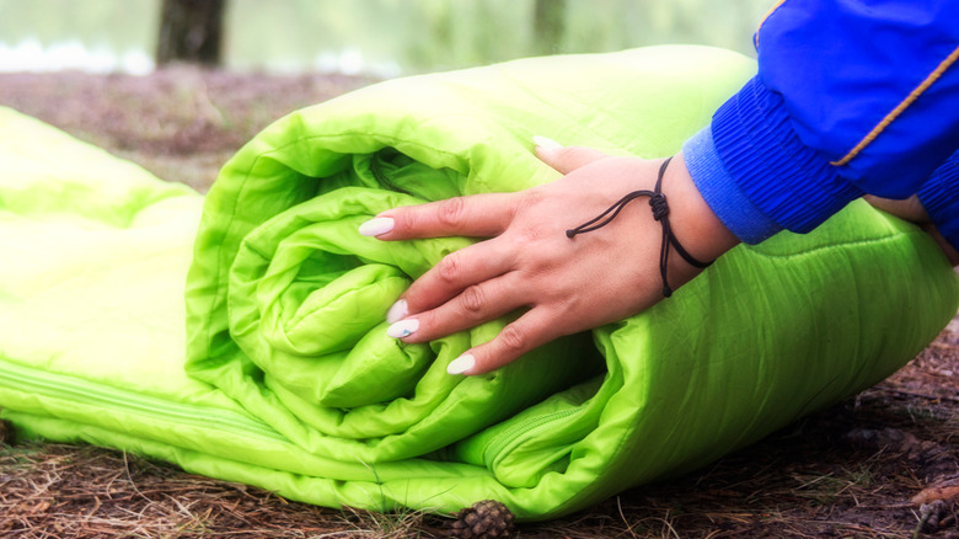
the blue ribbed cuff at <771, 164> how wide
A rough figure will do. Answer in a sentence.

My estimate is 9 centimeters.

